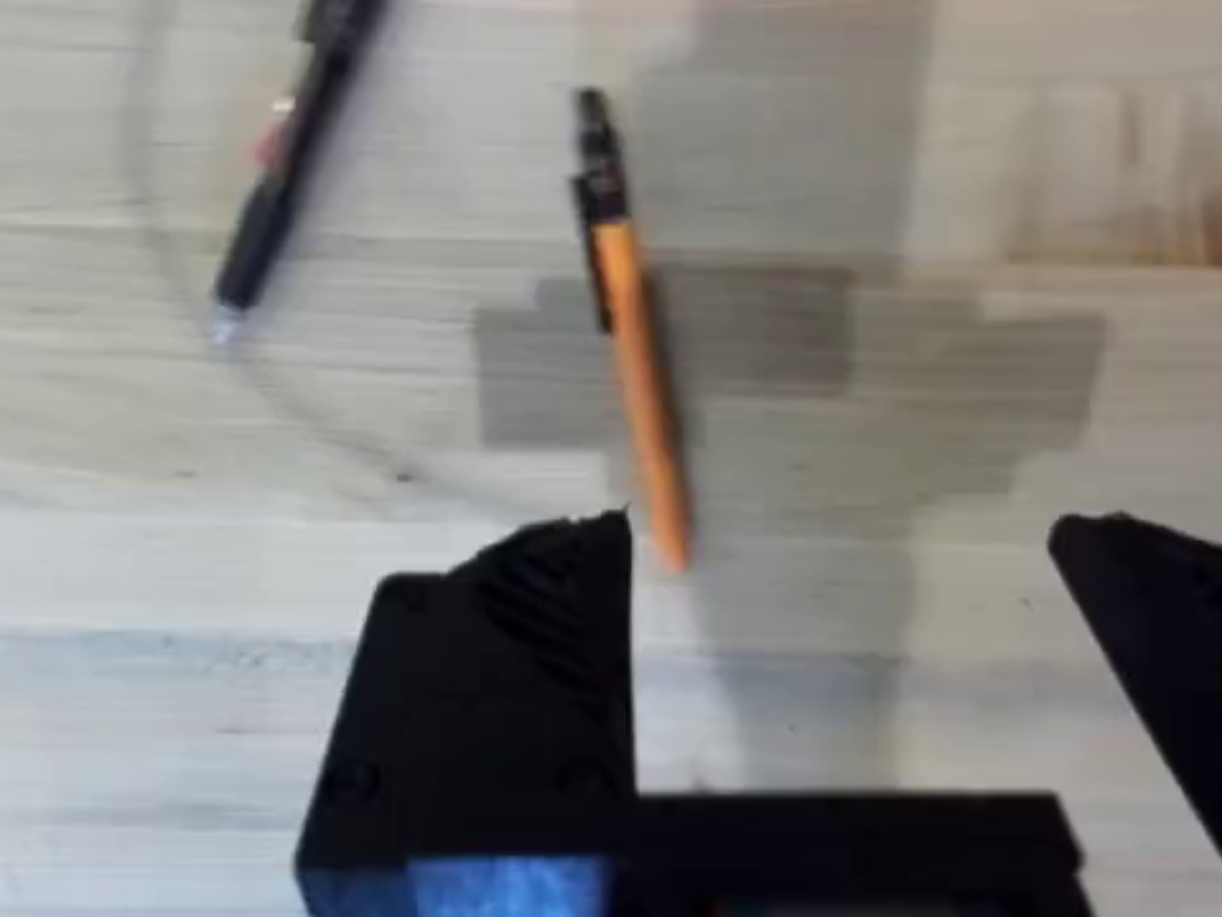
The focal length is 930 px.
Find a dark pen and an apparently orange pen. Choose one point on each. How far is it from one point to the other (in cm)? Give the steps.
Dark pen: pixel (288, 166), depth ~ 24.3 cm
Apparently orange pen: pixel (599, 182), depth ~ 24.4 cm
Difference across the image ~ 8.1 cm
Depth difference = 24.4 - 24.3 = 0.1 cm
Distance = sqrt(difference across the image**2 + depth difference**2) = sqrt(8.1**2 + 0.1**2) = 8.1 cm
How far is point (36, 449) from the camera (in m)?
0.287
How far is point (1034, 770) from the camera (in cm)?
34.3
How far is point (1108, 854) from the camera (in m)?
0.361
